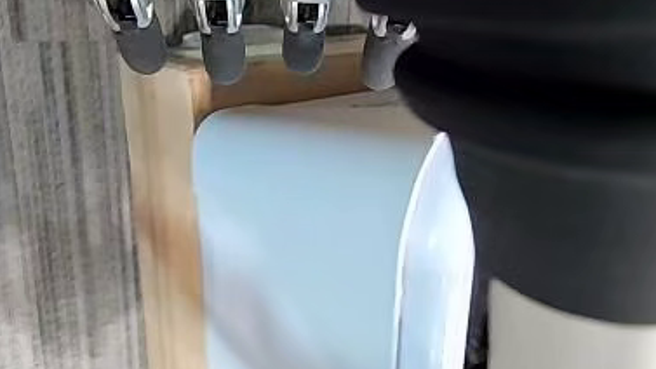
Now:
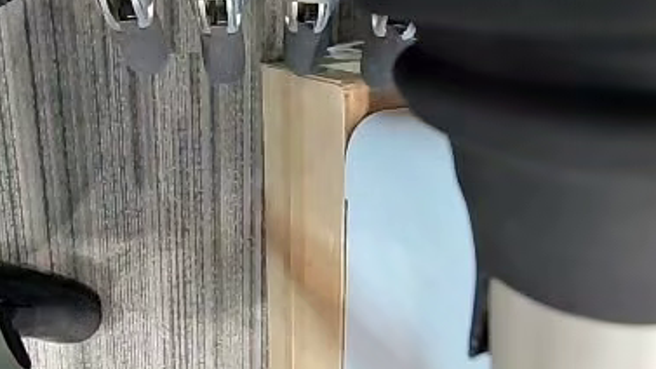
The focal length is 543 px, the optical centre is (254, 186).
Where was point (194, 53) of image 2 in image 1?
[46, 42]
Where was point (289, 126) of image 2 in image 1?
[145, 113]
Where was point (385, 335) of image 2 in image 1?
[233, 301]
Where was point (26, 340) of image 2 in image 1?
out of view
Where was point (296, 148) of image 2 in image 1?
[153, 135]
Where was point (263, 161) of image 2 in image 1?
[125, 149]
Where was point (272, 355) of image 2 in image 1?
[148, 340]
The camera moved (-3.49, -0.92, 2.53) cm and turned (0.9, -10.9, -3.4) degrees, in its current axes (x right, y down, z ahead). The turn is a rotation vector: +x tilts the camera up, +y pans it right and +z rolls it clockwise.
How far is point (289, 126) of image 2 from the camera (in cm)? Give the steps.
In image 1: (145, 113)
Lens distortion: small
With the camera's turn undone = (145, 113) rotated by (-0.9, 10.9, 3.4) degrees = (254, 120)
Disparity in x = 254 - 289 = -35 px
Pixels from centre = 254 - 254 = 0 px
Depth = (focal length × move right - pixels from centre × move ahead) / disparity = (543 × (-3.49) - 0 × 2.53) / (-35) = (-1895.07 - 0) / (-35) = -1895.07 / (-35) = 54.1 cm
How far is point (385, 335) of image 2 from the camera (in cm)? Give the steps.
In image 1: (233, 301)
Lens distortion: small
With the camera's turn undone = (233, 301) rotated by (-0.9, 10.9, 3.4) degrees = (330, 313)
Disparity in x = 330 - 385 = -55 px
Pixels from centre = 330 - 254 = 76 px
Depth = (focal length × move right - pixels from centre × move ahead) / disparity = (543 × (-3.49) - 76 × 2.53) / (-55) = (-1895.07 - 192.28) / (-55) = -2087.35 / (-55) = 38.0 cm
